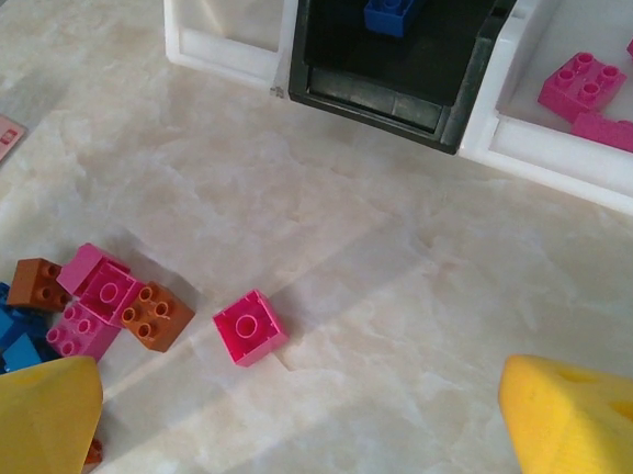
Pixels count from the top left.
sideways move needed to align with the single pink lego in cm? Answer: 2.8 centimeters to the left.
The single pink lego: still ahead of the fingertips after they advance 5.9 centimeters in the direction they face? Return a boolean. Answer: True
